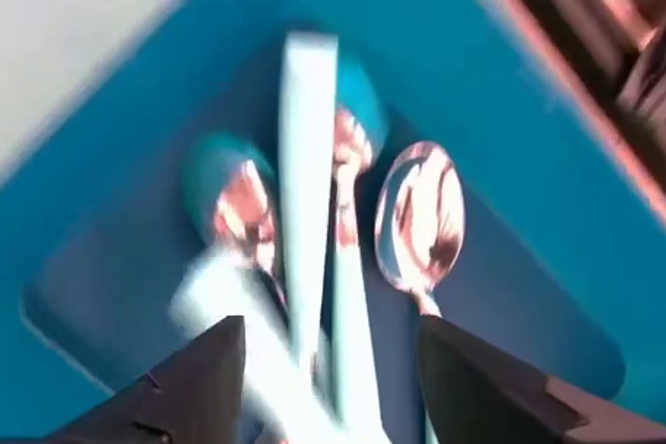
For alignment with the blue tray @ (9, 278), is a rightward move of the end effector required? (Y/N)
N

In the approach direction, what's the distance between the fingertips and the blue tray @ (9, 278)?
6.7 cm

